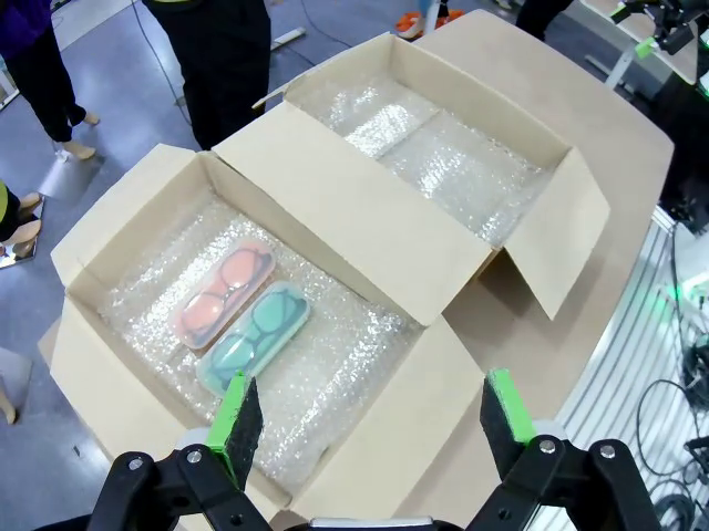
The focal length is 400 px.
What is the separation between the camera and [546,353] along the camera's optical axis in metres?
0.50

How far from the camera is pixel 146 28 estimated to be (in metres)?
2.19

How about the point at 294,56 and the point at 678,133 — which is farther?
the point at 294,56

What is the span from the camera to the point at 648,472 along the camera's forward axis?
0.56 meters

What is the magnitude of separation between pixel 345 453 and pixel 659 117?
7.631ft

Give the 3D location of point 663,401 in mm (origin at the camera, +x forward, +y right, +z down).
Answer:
(620, 633, 266)

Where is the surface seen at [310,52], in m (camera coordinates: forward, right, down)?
(2.065, -0.250, -1.260)

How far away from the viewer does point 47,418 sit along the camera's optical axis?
120.0 cm

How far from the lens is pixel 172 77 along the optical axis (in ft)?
6.41

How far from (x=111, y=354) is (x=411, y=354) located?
0.32m

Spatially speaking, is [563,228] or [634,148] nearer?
[563,228]

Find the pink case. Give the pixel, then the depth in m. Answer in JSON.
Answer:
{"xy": [223, 292], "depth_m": 0.508}

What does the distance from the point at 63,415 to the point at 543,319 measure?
1.65 metres

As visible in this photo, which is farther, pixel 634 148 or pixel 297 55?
pixel 297 55

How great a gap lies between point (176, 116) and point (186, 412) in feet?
6.10

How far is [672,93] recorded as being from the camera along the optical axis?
1.48 m

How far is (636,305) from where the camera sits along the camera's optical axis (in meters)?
0.71

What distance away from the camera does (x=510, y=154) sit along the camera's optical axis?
0.61m
